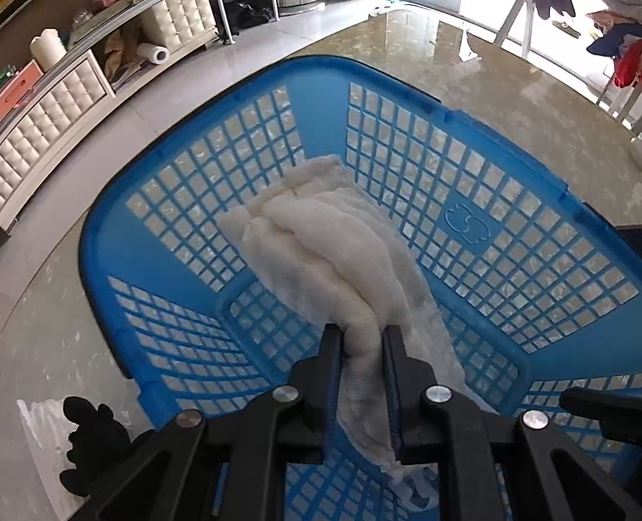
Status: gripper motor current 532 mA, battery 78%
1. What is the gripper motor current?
The gripper motor current is 532 mA.
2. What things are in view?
In view are a blue basket, a white cloth, a black gripper, a glossy table, a black item on clear plastic, a quilted cream unit and some clothes.
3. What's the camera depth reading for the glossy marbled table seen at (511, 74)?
Its depth is about 0.334 meters.
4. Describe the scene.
A black two-fingered gripper reaches into a blue plastic basket with lattice sides, where a white cloth lies. The basket sits on a glossy, marbled brown-grey surface. Behind it are a pale tiled floor, a quilted cream unit on the left and a pile of clothes at the top right.
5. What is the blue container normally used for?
Holding laundry
